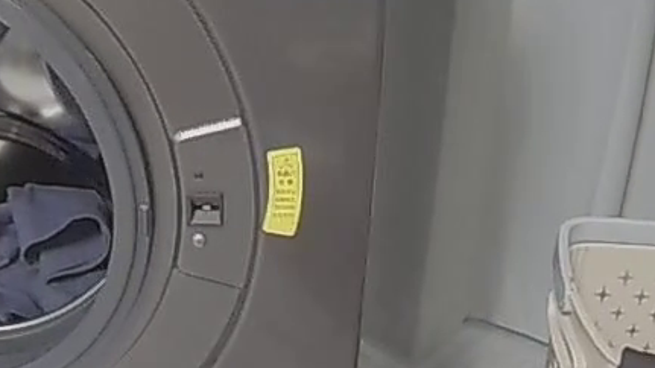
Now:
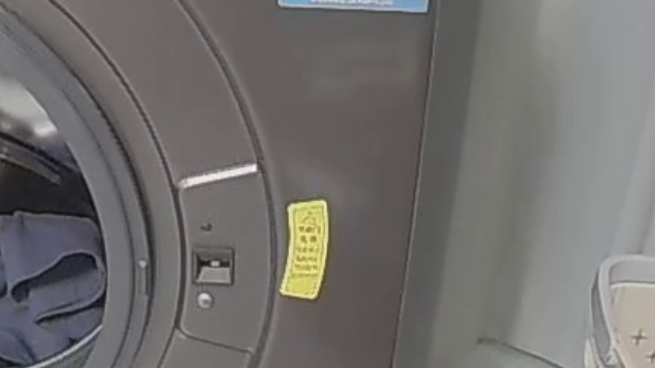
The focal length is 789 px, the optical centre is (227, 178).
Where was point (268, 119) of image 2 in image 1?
[250, 81]
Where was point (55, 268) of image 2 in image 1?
[63, 231]
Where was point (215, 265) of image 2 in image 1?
[206, 208]
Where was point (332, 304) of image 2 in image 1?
[308, 243]
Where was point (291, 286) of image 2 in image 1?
[272, 224]
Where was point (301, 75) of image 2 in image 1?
[279, 46]
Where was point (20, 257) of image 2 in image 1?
[31, 223]
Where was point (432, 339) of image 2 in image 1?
[415, 308]
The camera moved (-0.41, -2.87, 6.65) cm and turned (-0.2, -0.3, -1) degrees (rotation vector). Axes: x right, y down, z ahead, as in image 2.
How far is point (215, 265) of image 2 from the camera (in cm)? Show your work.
Match in image 1: (206, 208)
Lens distortion: small
Corrected for the turn = (206, 208) rotated by (0.2, 0.3, 1) degrees = (210, 205)
Parallax in y = 205 - 265 = -60 px
Pixels from centre = 205 - 178 = 27 px
Depth = (focal length * move down - pixels from centre * move ahead) / parallax = (789 * (-2.87) - 27 * 6.65) / (-60) = (-2264.43 - 179.55) / (-60) = -2443.98 / (-60) = 40.7 cm
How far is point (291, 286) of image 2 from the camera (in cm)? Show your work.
Match in image 1: (272, 224)
Lens distortion: small
Corrected for the turn = (272, 224) rotated by (0.2, 0.3, 1) degrees = (275, 222)
Parallax in y = 222 - 286 = -64 px
Pixels from centre = 222 - 178 = 44 px
Depth = (focal length * move down - pixels from centre * move ahead) / parallax = (789 * (-2.87) - 44 * 6.65) / (-64) = (-2264.43 - 292.6) / (-64) = -2557.03 / (-64) = 40.0 cm
